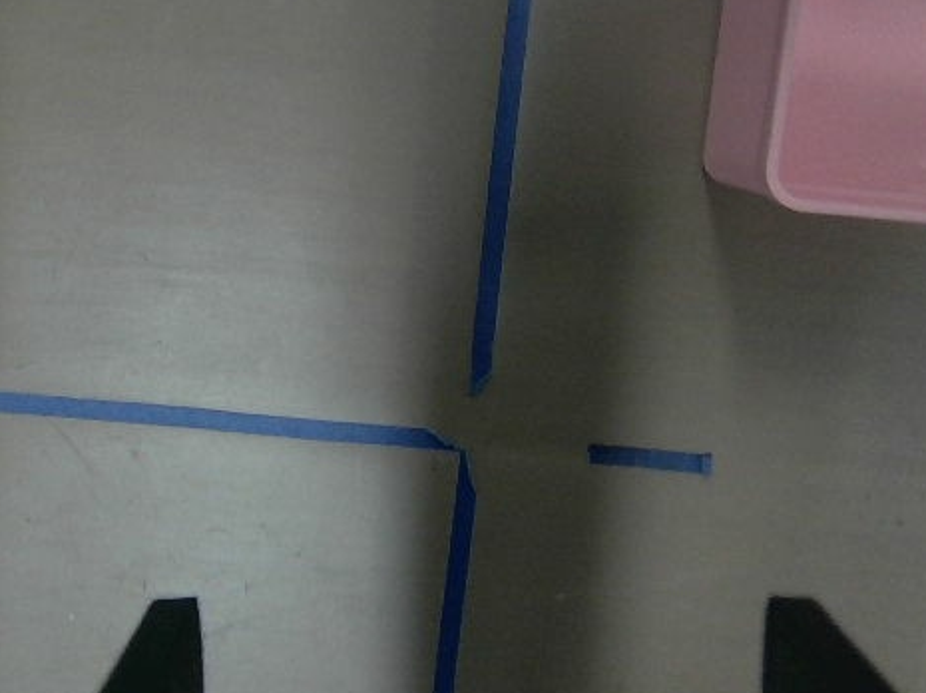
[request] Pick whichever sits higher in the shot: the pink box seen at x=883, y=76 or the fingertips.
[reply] The pink box seen at x=883, y=76.
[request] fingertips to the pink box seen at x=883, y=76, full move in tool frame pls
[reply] 20.9 cm to the right / 12.3 cm up / 30.1 cm forward.
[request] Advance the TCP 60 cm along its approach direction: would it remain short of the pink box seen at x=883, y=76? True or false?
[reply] False.
